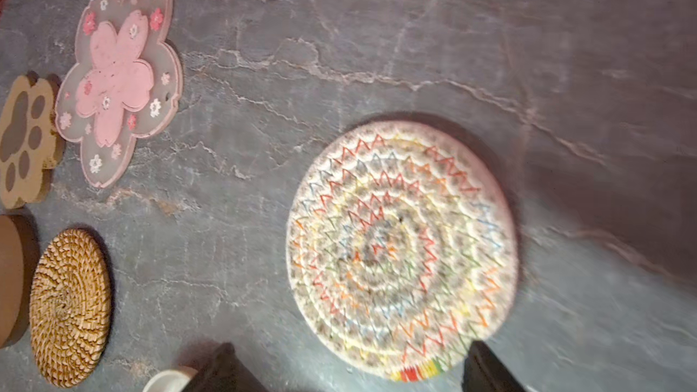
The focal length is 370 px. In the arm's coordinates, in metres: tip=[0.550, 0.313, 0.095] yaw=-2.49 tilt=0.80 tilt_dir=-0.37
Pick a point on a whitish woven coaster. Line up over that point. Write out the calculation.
Whitish woven coaster: at (400, 227)
Going straight down, the gripper lands at: (417, 316)
Error right in the picture: about -0.007 m
Error up in the picture: about 0.034 m
Picture right, in the arm's axes = (cos(yaw), sin(yaw)) = (cos(-2.49), sin(-2.49)) = (-0.795, -0.606)
Picture up, in the arm's axes = (-sin(yaw), cos(yaw)) = (0.606, -0.795)
Move = error right * picture right + error up * picture up = -0.007 * (-0.795, -0.606) + 0.034 * (0.606, -0.795) = (0.026, -0.023) m
Target = tip + move = (0.550, 0.313) + (0.026, -0.023) = (0.576, 0.290) m
Length of the move = sqrt(0.026^2 + (-0.023)^2) = 0.035 m
Already lined up (within 0.02 m)? 0.035 >= 0.02, so no
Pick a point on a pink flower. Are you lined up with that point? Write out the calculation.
Pink flower: at (119, 81)
Going straight down, the gripper lands at: (417, 316)
Error right in the picture: about -0.229 m
Error up in the picture: about 0.142 m
Picture right, in the arm's axes = (cos(yaw), sin(yaw)) = (cos(-2.49), sin(-2.49)) = (-0.795, -0.606)
Picture up, in the arm's axes = (-sin(yaw), cos(yaw)) = (0.606, -0.795)
Move = error right * picture right + error up * picture up = -0.229 * (-0.795, -0.606) + 0.142 * (0.606, -0.795) = (0.268, 0.026) m
Target = tip + move = (0.550, 0.313) + (0.268, 0.026) = (0.818, 0.339) m
Length of the move = sqrt(0.268^2 + 0.026^2) = 0.269 m
Lined up (within 0.02 m)? 0.269 >= 0.02, so no
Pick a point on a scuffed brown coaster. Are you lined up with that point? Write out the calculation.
Scuffed brown coaster: at (28, 146)
Going straight down, the gripper lands at: (417, 316)
Error right in the picture: about -0.354 m
Error up in the picture: about 0.108 m
Picture right, in the arm's axes = (cos(yaw), sin(yaw)) = (cos(-2.49), sin(-2.49)) = (-0.795, -0.606)
Picture up, in the arm's axes = (-sin(yaw), cos(yaw)) = (0.606, -0.795)
Move = error right * picture right + error up * picture up = -0.354 * (-0.795, -0.606) + 0.108 * (0.606, -0.795) = (0.347, 0.129) m
Target = tip + move = (0.550, 0.313) + (0.347, 0.129) = (0.897, 0.442) m
Length of the move = sqrt(0.347^2 + 0.129^2) = 0.370 m
Lined up (within 0.02 m)? 0.370 >= 0.02, so no
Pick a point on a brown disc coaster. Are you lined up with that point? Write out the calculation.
Brown disc coaster: at (72, 281)
Going straight down, the gripper lands at: (417, 316)
Error right in the picture: about -0.269 m
Error up in the picture: about 0.000 m
Picture right, in the arm's axes = (cos(yaw), sin(yaw)) = (cos(-2.49), sin(-2.49)) = (-0.795, -0.606)
Picture up, in the arm's axes = (-sin(yaw), cos(yaw)) = (0.606, -0.795)
Move = error right * picture right + error up * picture up = -0.269 * (-0.795, -0.606) + 0.000 * (0.606, -0.795) = (0.214, 0.163) m
Target = tip + move = (0.550, 0.313) + (0.214, 0.163) = (0.764, 0.476) m
Length of the move = sqrt(0.214^2 + 0.163^2) = 0.269 m
Lined up (within 0.02 m)? 0.269 >= 0.02, so no
